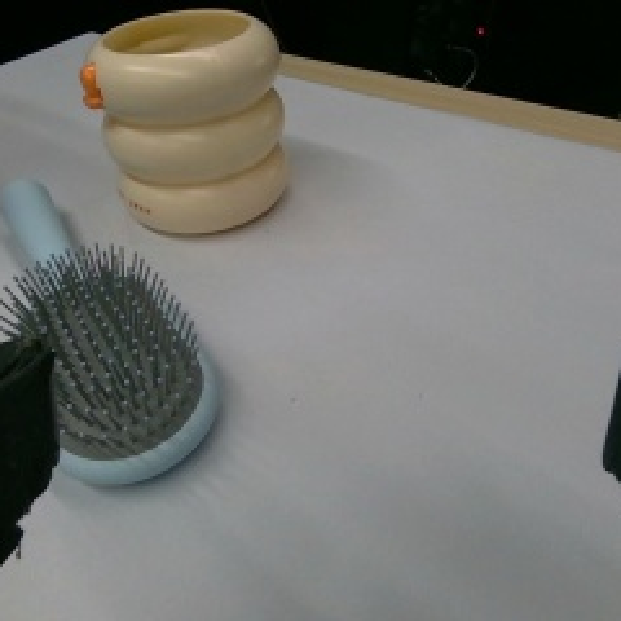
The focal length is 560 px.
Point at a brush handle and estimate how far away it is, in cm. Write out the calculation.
Pixel: (32, 216)
Edges: (11, 230), (55, 208)
Span in the image = √((55 - 11)² + (230 - 208)²) = 49 px
Real span ≈ 2.7 cm
Distance = focal length × real span / span in the image = 560 × 2.7 / 49 = 30.9 cm
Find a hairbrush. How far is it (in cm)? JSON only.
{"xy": [89, 304], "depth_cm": 22.0}
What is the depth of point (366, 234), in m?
0.31
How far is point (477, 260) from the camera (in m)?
0.28
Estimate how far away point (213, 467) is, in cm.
20.9
